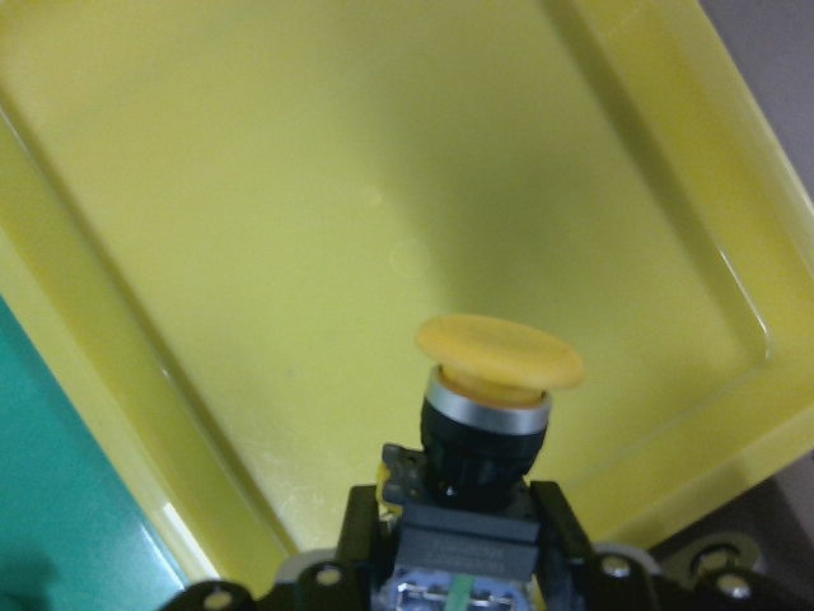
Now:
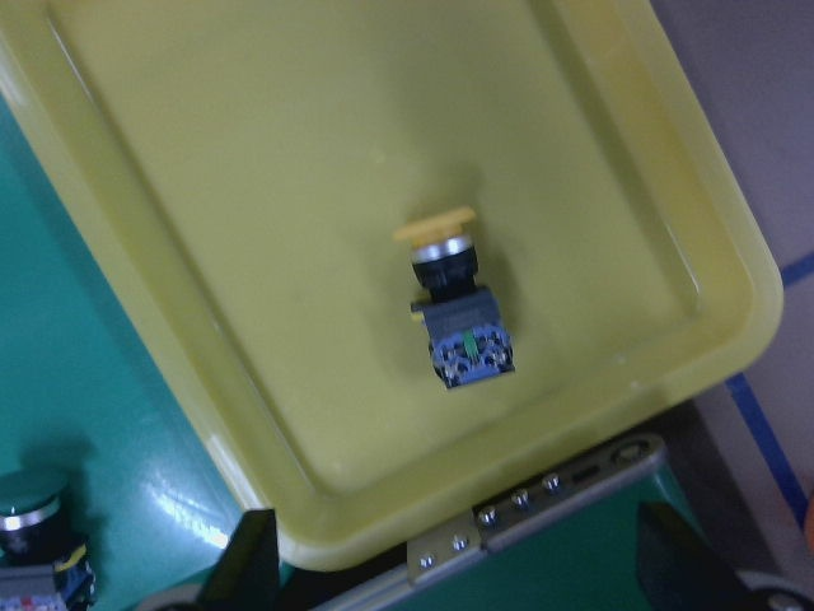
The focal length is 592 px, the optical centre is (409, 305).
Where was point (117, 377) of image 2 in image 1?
[76, 483]
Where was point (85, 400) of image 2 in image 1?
[39, 512]
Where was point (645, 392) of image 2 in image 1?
[718, 471]
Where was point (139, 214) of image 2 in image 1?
[88, 289]
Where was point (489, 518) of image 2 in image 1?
out of view
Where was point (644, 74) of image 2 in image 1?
[693, 85]
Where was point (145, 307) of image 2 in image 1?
[99, 407]
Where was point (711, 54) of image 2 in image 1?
[764, 55]
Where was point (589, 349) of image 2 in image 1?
[640, 414]
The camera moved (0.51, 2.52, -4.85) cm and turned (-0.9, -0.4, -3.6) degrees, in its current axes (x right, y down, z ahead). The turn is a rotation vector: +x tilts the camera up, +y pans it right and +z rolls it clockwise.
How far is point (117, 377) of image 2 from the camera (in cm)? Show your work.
Match in image 1: (76, 483)
Lens distortion: small
Without the rotation = (76, 483) rotated by (0.9, 0.4, 3.6) degrees = (73, 451)
Shift in y = 451 - 377 = 74 px
Pixels from centre = 451 - 305 = 146 px
Depth = (focal length · move down - pixels from centre · move ahead) / shift = (592 · 2.52 - 146 · (-4.85)) / 74 = (1491.84 - (-708.1)) / 74 = 2199.94 / 74 = 29.7 cm
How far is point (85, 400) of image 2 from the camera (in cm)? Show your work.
Match in image 1: (39, 512)
Lens distortion: small
Without the rotation = (39, 512) rotated by (0.9, 0.4, 3.6) degrees = (35, 478)
Shift in y = 478 - 400 = 78 px
Pixels from centre = 478 - 305 = 173 px
Depth = (focal length · move down - pixels from centre · move ahead) / shift = (592 · 2.52 - 173 · (-4.85)) / 78 = (1491.84 - (-839.05)) / 78 = 2330.89 / 78 = 29.9 cm
